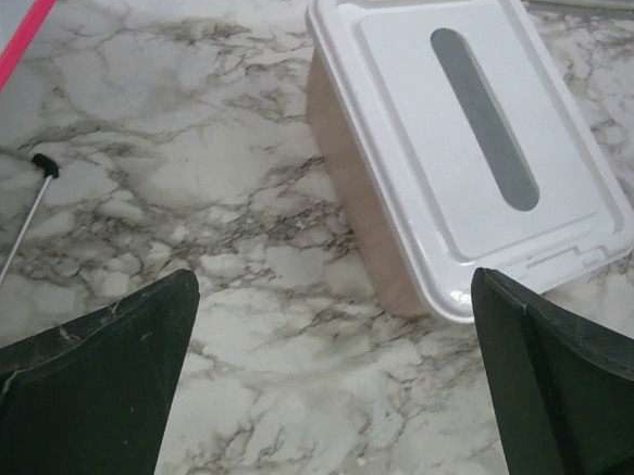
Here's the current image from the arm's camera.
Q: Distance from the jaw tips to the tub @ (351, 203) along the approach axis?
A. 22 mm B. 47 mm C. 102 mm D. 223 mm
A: D
